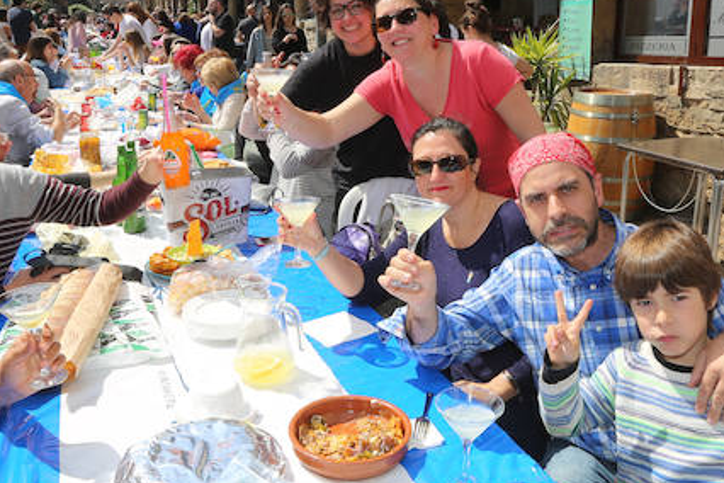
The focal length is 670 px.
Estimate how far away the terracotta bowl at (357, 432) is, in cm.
158.3
